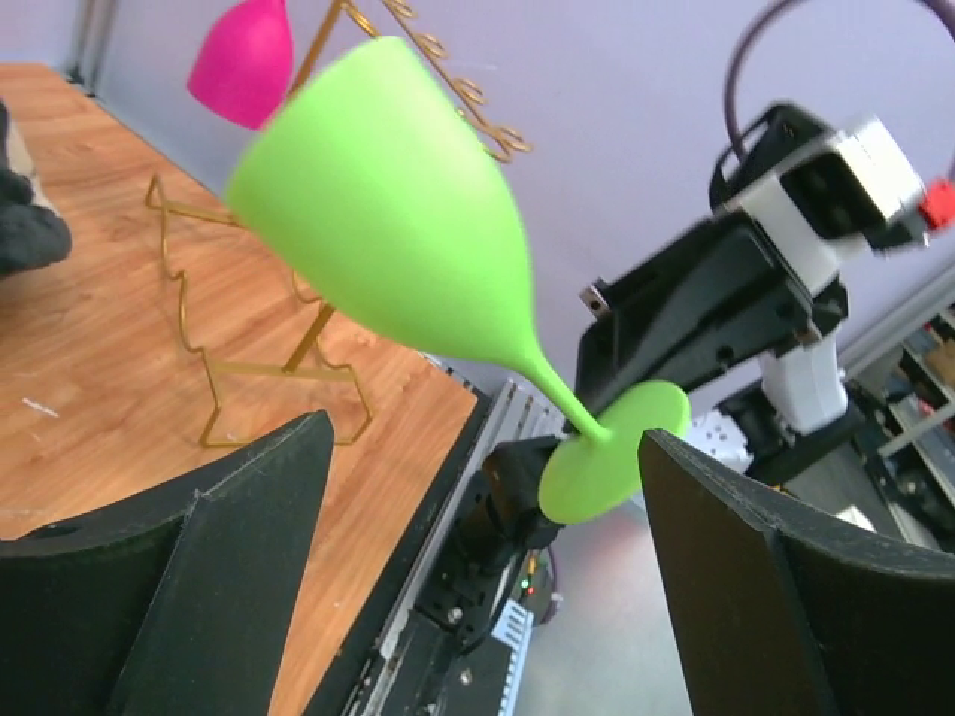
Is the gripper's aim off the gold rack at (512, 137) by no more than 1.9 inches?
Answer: No.
